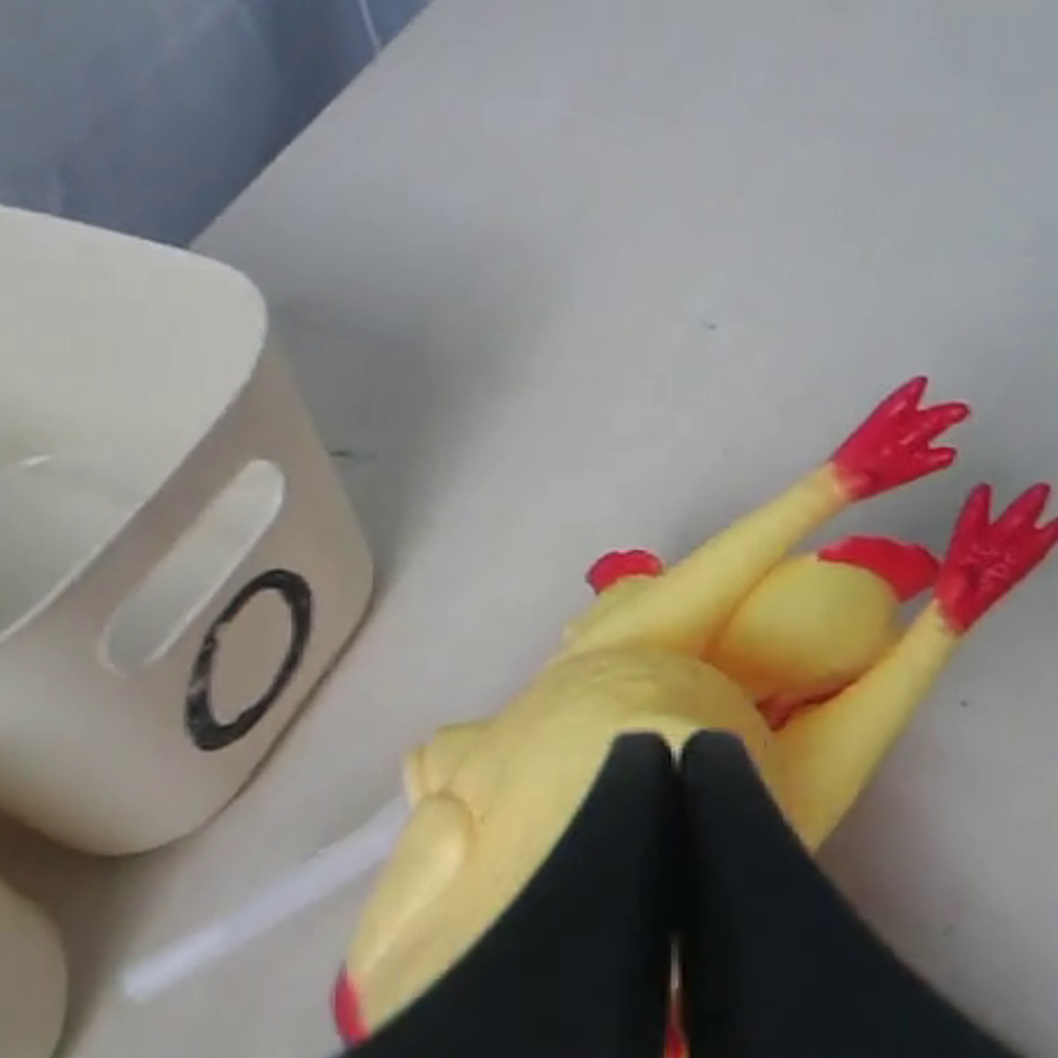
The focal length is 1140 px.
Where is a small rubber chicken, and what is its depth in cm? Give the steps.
Position in the image: (742, 639)
Opposite edges: (371, 896), (1046, 508)
Apparent span = sqrt((1046 - 371)^2 + (896 - 508)^2) = 779 px
Real span ≈ 20.6 cm
Distance from the camera = focal length * real span / apparent span = 1140 * 20.6 / 779 = 30.1 cm
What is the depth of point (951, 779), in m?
0.392
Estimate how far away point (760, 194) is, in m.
0.619
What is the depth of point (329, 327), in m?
0.598
